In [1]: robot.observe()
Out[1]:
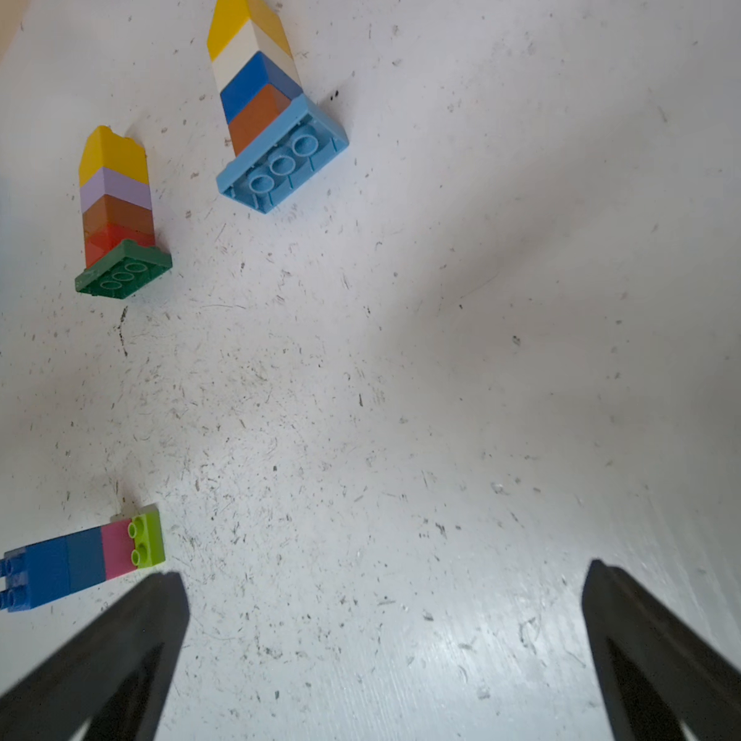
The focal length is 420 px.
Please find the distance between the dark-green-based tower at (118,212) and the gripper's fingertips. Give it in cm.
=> ~29.0 cm.
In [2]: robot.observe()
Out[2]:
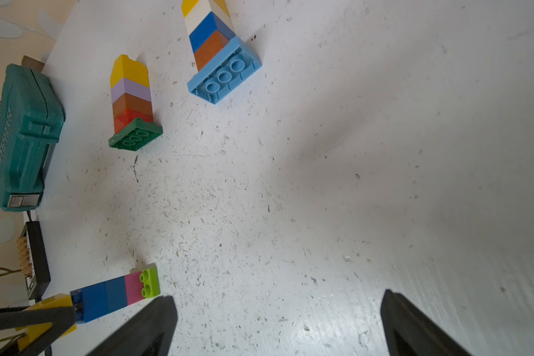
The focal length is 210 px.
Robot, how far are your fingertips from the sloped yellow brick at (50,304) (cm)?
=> ~24.1 cm.
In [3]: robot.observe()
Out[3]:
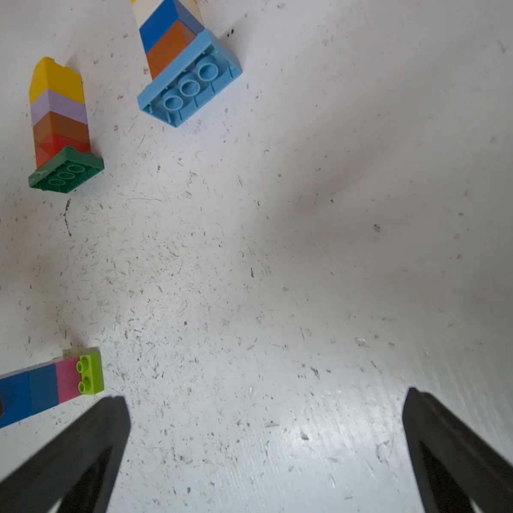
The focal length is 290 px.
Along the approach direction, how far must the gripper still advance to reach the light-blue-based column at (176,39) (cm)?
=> ~14.5 cm.
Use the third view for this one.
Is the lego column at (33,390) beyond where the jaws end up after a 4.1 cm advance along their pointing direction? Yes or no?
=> Yes.
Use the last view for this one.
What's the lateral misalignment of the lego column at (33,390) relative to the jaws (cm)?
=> Left 17.9 cm.
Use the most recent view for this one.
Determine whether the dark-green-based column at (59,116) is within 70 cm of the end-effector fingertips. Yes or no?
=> Yes.
